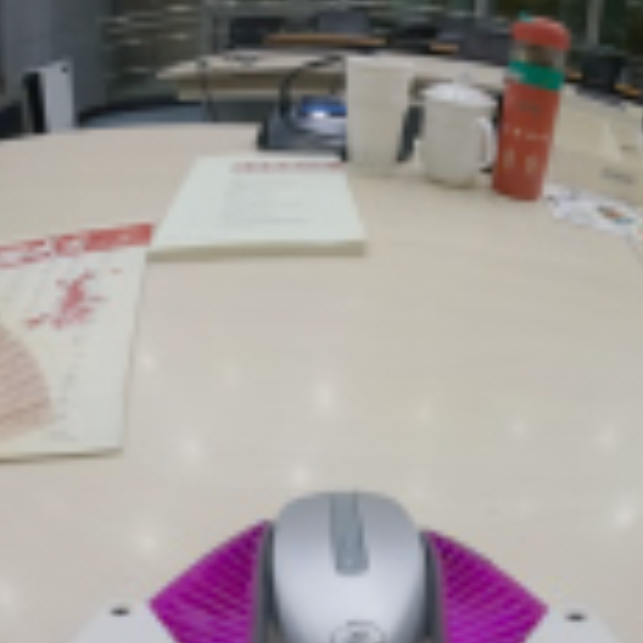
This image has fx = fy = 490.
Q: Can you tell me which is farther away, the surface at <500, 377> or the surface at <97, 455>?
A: surface at <500, 377>
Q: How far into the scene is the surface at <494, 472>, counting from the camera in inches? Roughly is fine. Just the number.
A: 9
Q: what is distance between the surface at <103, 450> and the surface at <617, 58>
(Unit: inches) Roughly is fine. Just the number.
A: 129
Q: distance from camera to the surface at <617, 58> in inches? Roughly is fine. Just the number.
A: 89
